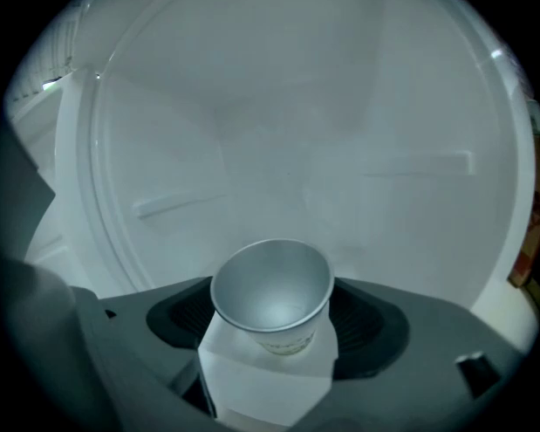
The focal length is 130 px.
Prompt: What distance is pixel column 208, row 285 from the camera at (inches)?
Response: The depth is 2.7 in.

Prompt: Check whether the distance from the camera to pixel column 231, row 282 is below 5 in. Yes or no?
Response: Yes.

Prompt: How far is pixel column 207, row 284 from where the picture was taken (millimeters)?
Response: About 68 mm.

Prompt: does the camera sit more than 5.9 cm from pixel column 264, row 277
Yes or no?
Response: Yes.

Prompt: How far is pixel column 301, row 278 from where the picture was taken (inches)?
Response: Somewhere near 3.7 in.

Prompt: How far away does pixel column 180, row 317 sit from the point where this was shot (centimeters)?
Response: 4.3 cm.

